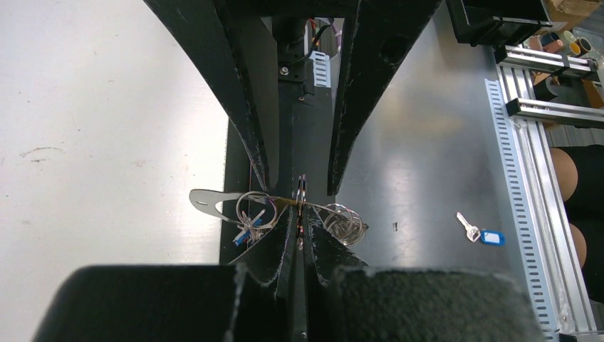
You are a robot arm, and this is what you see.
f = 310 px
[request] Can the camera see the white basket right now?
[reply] no
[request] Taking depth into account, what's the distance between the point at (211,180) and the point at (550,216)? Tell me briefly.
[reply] About 61.2 cm.
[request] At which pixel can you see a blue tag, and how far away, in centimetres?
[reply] (492,238), 51.9 cm
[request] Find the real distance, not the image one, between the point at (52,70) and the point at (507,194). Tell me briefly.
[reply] ~75.6 cm
